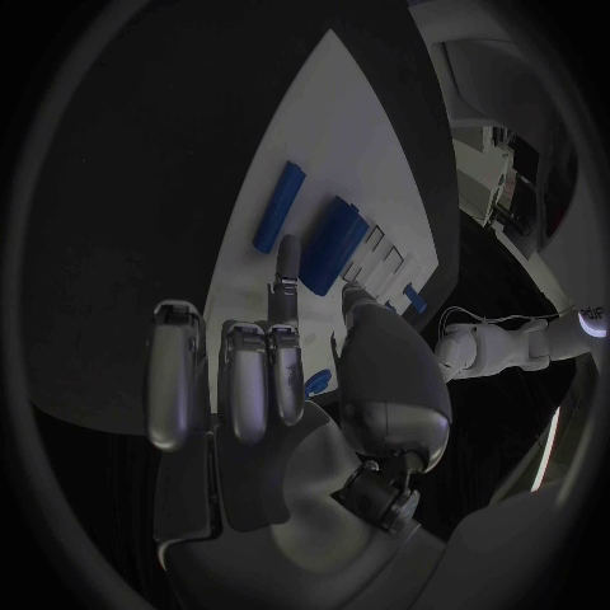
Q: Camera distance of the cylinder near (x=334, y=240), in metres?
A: ~0.118m
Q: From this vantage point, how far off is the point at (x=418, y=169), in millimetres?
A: ~144mm
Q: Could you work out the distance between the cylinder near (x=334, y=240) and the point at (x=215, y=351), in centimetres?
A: ~13.4cm
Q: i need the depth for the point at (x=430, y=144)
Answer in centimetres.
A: ~12.8cm
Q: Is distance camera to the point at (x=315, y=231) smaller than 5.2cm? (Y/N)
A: N
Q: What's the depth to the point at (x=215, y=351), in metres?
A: ~0.152m
